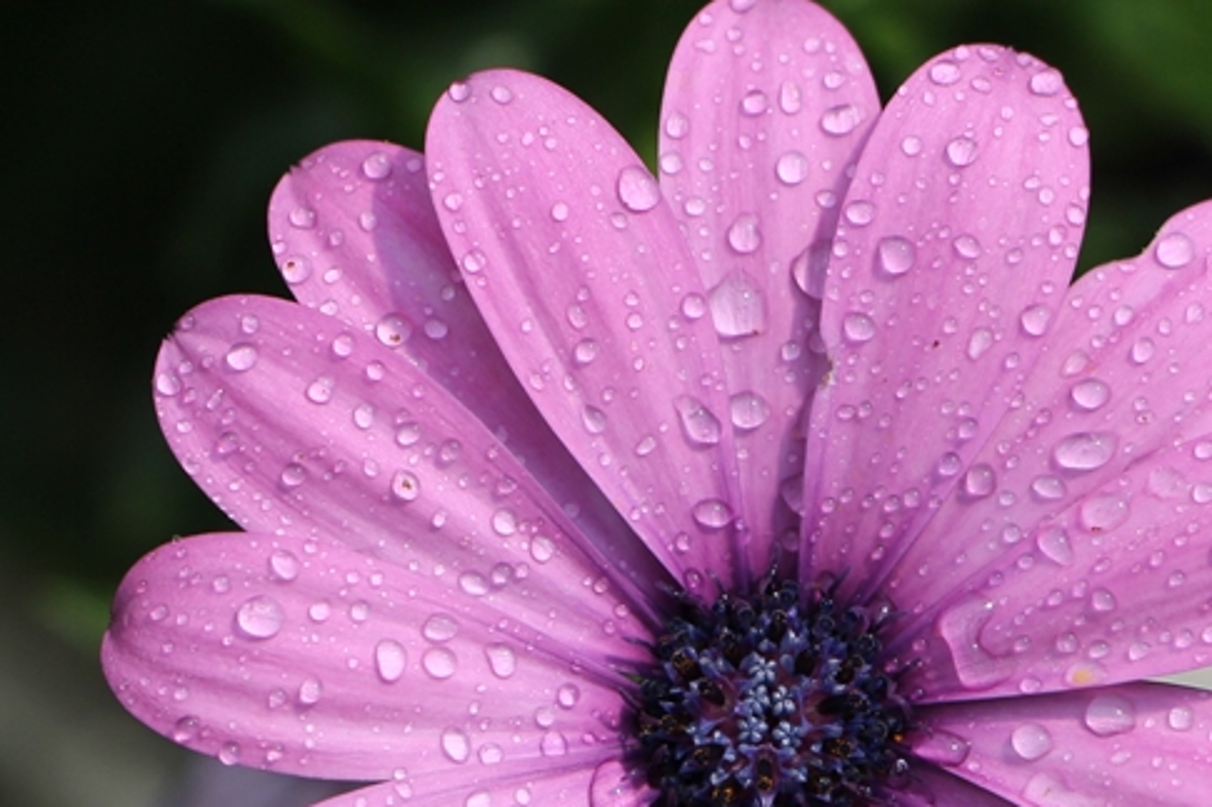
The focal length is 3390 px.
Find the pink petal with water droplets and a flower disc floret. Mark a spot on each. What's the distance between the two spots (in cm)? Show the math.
Pink petal with water droplets: at (765, 218), depth ≈ 14.0 cm
Flower disc floret: at (765, 718), depth ≈ 15.5 cm
Offset across the image ≈ 2.1 cm
Depth offset = 15.5 - 14.0 = 1.5 cm
Total distance = √(offset across the image² + depth offset²) = √(2.1² + 1.5²) = 2.6 cm
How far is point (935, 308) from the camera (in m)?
0.139
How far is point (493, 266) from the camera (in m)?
0.138
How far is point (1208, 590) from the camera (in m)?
0.137
